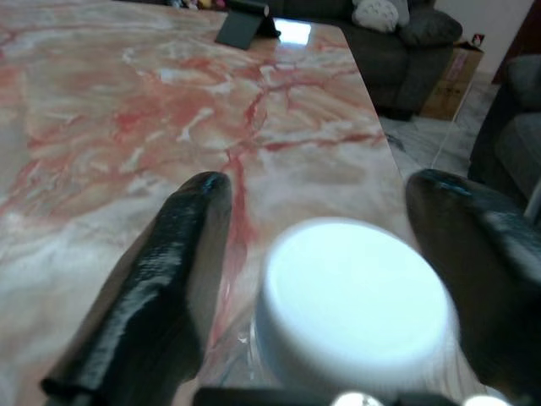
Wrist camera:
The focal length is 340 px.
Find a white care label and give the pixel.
This image doesn't seem to have a white care label in it.
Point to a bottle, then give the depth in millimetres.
x=355, y=296, 61 mm
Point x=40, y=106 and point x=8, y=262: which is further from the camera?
point x=40, y=106
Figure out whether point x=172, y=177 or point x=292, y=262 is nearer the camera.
point x=292, y=262
